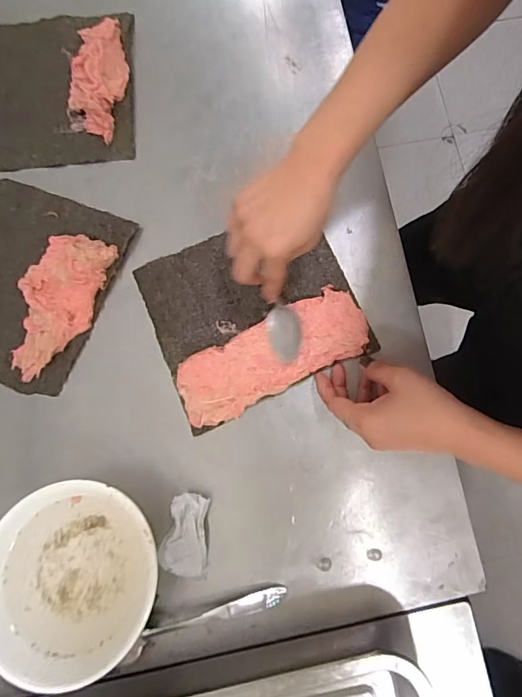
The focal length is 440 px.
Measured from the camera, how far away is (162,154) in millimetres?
493

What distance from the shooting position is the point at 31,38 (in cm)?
53.5

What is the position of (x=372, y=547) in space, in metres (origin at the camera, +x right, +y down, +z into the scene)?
(0.107, 0.175, 0.422)

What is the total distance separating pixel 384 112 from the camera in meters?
0.304

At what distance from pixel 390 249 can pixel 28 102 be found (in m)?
0.451

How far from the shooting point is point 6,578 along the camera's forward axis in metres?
0.439

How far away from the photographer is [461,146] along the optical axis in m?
1.225

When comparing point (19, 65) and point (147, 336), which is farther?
point (19, 65)

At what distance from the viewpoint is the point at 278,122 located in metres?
0.477

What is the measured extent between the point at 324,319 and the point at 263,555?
0.223m

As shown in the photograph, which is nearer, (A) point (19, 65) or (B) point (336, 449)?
(B) point (336, 449)

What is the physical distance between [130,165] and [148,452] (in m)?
0.307

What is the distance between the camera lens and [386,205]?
17.88 inches

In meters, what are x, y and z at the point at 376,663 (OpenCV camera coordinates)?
(0.095, 0.236, 0.370)

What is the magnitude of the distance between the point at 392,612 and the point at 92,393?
1.130ft

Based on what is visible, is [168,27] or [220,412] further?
[168,27]

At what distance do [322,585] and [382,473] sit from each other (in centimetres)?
10.9

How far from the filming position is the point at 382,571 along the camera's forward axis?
41.8 centimetres

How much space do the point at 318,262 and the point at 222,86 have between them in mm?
247

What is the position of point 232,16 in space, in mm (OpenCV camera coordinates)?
(-32, -415, 501)

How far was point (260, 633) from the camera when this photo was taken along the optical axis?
43.3cm
